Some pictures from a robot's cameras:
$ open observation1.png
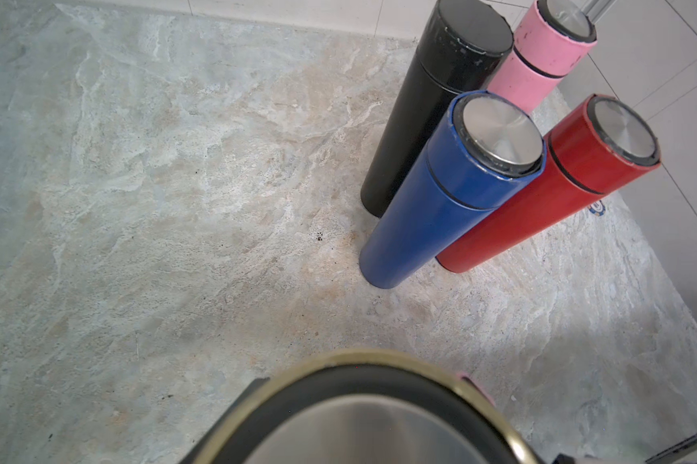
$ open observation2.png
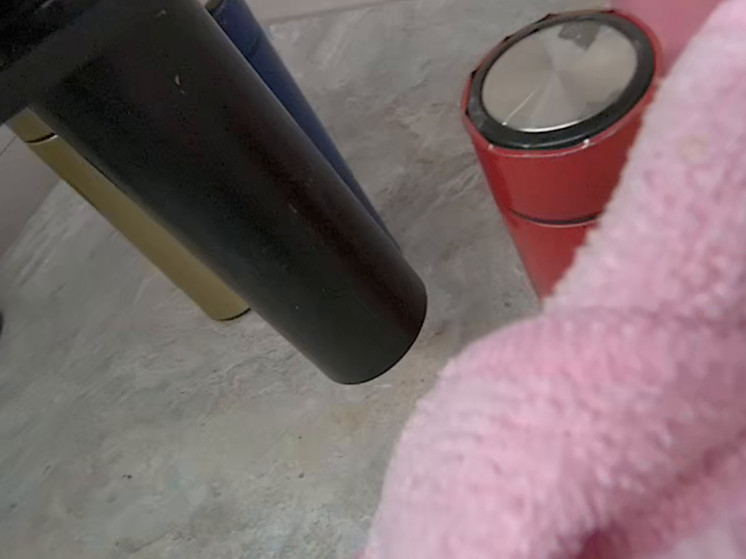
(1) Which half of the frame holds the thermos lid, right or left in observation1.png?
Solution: right
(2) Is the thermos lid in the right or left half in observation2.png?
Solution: right
